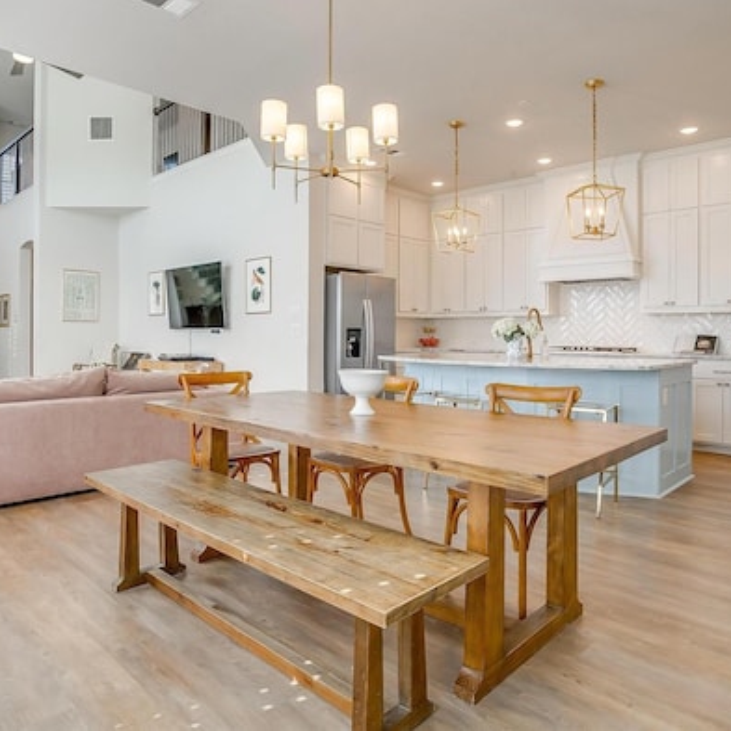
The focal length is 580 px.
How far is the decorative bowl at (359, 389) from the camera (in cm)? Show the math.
Edges: (338, 374), (387, 374)
Physical size ≈ 21.0 cm
Apparent size = 387 - 338 = 49 px
Distance = focal length * physical size / apparent size = 580 * 21.0 / 49 = 248.6 cm
